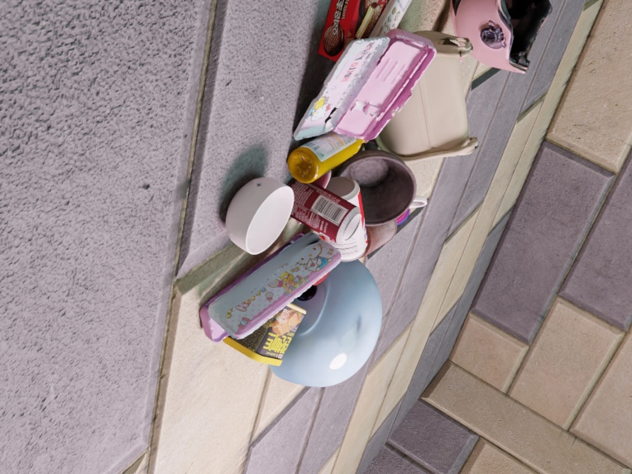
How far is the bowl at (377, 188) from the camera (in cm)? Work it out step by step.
Endpoints: (357, 152), (399, 216)
Actual span ≈ 13.0 cm
Span in pixels = √((399 - 357)² + (216 - 152)²) = 77 px
Focal length ≈ 760 px
Distance from the camera = focal length × actual span / span in pixels = 760 × 13.0 / 77 = 128.3 cm
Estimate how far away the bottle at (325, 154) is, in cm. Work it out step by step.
Endpoints: (297, 181), (360, 139)
Actual span ≈ 11.6 cm
Span in pixels = √((360 - 297)² + (181 - 139)²) = 76 px
Distance from the camera = focal length × actual span / span in pixels = 760 × 11.6 / 76 = 116.0 cm
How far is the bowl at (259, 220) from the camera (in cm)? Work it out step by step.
Endpoints: (278, 180), (237, 247)
Actual span ≈ 10.5 cm
Span in pixels = √((278 - 237)² + (247 - 180)²) = 79 px
Distance from the camera = focal length × actual span / span in pixels = 760 × 10.5 / 79 = 101.0 cm
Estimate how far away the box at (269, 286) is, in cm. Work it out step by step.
Endpoints: (206, 334), (330, 244)
Actual span ≈ 22.7 cm
Span in pixels = √((330 - 206)² + (334 - 244)²) = 153 px
Distance from the camera = focal length × actual span / span in pixels = 760 × 22.7 / 153 = 112.8 cm
